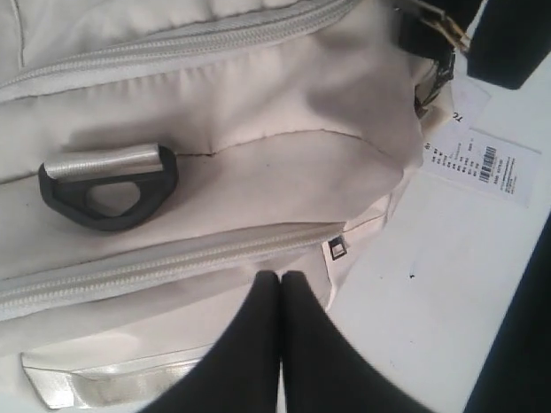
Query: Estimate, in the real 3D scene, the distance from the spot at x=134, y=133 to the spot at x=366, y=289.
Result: My estimate is 22.6 cm.
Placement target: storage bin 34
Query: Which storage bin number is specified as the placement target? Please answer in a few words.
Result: Storage bin 34
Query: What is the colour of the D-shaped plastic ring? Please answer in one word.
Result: Black
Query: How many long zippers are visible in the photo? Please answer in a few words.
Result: Two long zippers
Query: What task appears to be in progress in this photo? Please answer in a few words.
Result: Handling a fabric bag
